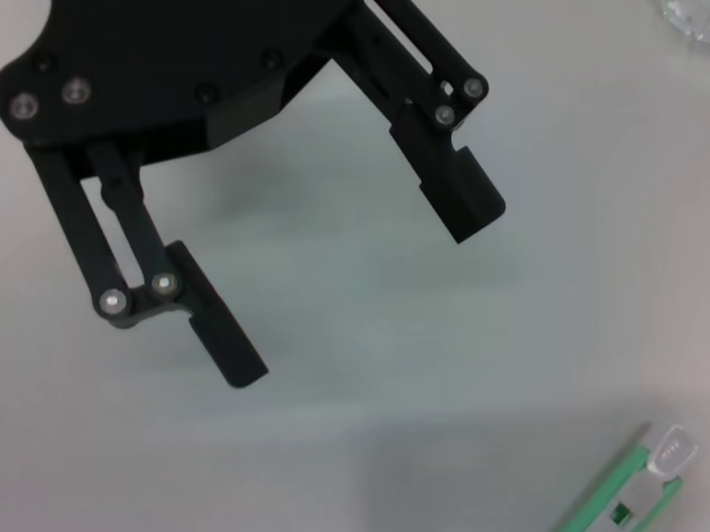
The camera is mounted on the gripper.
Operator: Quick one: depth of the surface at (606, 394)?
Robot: Roughly 8.0 inches.
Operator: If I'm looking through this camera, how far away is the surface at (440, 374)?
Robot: Roughly 8.2 inches.
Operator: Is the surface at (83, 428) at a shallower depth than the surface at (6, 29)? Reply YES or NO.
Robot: YES
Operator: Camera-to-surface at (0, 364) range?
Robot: The surface at (0, 364) sits about 8.4 inches away.
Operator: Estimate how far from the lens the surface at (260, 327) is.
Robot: Roughly 8.4 inches.
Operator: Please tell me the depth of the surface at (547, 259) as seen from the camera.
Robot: Around 8.6 inches.
